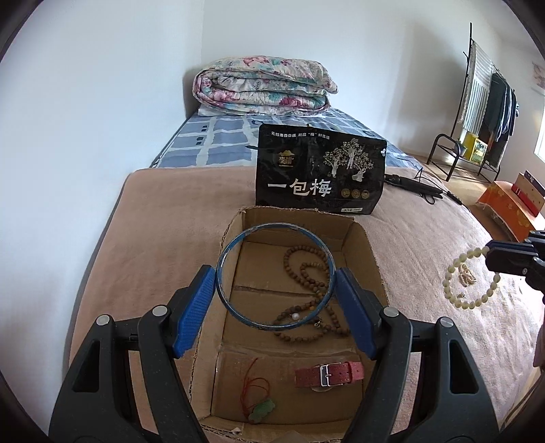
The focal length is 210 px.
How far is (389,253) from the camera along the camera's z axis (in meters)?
0.315

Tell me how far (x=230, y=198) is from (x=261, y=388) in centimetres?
32.2

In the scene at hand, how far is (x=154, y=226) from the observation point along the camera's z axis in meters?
0.315

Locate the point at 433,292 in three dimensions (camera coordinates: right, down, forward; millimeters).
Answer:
(258, 126, 249)

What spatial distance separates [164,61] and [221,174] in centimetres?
50.4

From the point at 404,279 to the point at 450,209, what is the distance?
1.222ft

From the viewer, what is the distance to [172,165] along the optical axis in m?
0.514

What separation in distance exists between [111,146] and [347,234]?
46.4cm

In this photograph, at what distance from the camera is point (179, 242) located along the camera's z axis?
29.7 centimetres

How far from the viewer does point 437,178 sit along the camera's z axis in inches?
24.01

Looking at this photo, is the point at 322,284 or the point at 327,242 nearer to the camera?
the point at 322,284

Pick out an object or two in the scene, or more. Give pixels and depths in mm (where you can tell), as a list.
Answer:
- red watch strap [329,374]: 126 mm
- brown bead necklace [307,273]
- open cardboard box [370,252]: 233 mm
- pink blanket [164,239]: 297 mm
- green pendant [261,411]
- blue bangle [274,276]

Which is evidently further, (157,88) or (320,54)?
(320,54)

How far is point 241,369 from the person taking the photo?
6.60 inches

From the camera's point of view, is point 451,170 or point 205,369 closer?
point 205,369

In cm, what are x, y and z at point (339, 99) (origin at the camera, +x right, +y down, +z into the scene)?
(52.1, -91.4, 142.8)

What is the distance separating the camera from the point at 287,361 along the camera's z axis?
0.180 m

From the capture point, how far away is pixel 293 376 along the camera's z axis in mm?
166
